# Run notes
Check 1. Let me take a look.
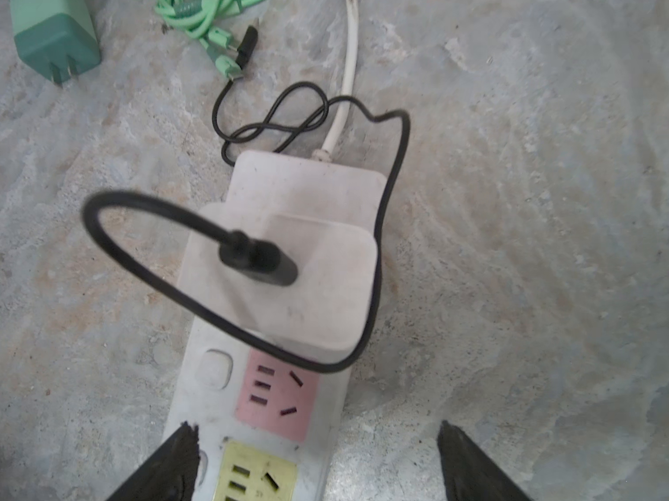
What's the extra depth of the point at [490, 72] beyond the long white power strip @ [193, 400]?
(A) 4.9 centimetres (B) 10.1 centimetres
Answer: (A)
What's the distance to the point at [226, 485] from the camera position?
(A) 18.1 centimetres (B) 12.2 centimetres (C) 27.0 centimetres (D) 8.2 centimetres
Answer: (B)
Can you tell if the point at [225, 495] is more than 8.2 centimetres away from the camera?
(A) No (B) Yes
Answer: (B)
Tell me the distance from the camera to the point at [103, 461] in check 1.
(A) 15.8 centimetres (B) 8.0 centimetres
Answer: (A)
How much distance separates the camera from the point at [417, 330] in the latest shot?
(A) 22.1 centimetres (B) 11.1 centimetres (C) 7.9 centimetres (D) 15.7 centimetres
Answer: (D)
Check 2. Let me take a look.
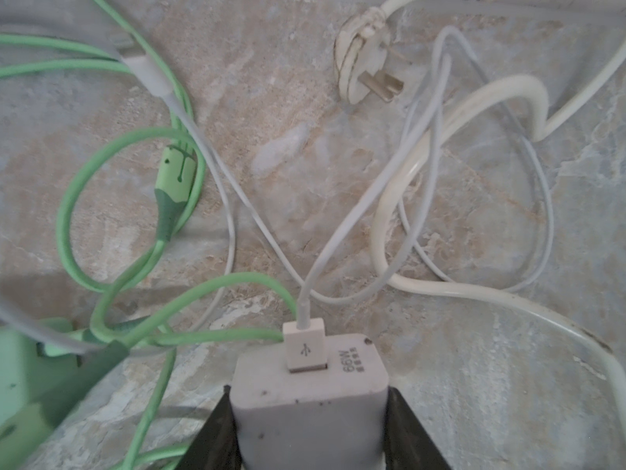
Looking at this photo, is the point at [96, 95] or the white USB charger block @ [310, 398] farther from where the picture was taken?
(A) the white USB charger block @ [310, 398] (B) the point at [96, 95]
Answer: (B)
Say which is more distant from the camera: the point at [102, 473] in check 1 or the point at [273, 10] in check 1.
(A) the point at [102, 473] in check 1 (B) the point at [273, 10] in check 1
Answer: (B)
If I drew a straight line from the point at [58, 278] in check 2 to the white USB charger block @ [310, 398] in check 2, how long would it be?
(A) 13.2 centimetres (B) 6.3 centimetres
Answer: (A)
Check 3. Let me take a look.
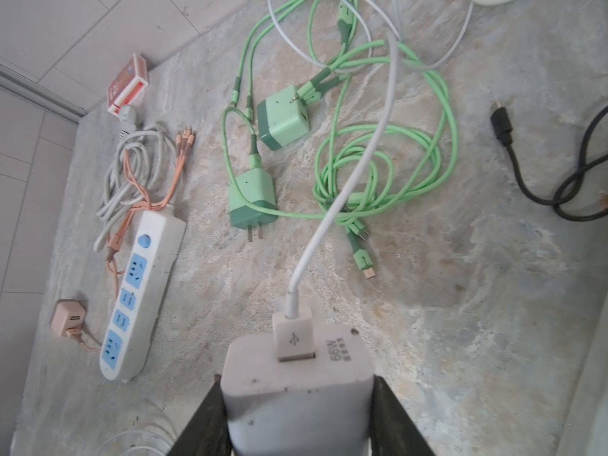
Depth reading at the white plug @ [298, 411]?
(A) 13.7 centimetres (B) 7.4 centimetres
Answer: (B)
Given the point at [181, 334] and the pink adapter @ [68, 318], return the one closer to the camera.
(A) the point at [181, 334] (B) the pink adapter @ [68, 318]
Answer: (A)
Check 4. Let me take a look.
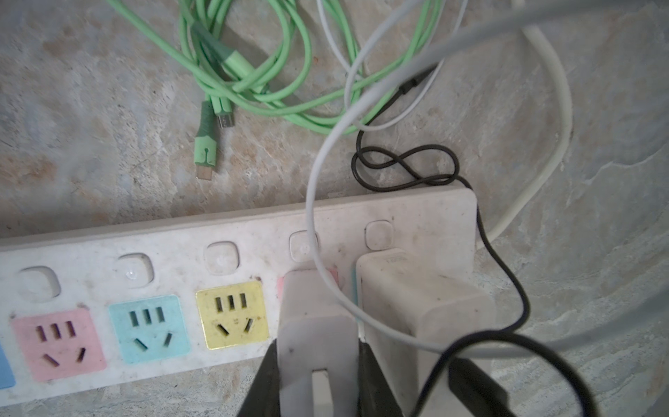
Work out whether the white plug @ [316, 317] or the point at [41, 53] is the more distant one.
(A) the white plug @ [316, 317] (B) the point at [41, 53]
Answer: (B)
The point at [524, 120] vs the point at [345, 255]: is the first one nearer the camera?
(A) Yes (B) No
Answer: (B)
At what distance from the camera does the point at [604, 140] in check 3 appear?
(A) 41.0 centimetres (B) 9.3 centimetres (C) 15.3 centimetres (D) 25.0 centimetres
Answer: (C)
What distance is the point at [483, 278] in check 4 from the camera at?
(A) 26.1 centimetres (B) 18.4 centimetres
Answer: (B)
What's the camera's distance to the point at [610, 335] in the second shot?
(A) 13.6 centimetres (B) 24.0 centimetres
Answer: (A)
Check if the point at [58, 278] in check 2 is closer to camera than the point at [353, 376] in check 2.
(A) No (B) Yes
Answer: (A)
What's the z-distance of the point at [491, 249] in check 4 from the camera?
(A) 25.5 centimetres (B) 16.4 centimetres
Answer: (B)
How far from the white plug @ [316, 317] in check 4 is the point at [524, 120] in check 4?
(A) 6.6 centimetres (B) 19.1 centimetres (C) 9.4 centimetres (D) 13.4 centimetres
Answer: (B)
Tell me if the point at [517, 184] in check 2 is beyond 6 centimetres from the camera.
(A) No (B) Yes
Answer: (B)
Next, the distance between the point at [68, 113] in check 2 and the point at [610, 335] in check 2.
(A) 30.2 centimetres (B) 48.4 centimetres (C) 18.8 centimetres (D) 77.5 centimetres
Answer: (A)
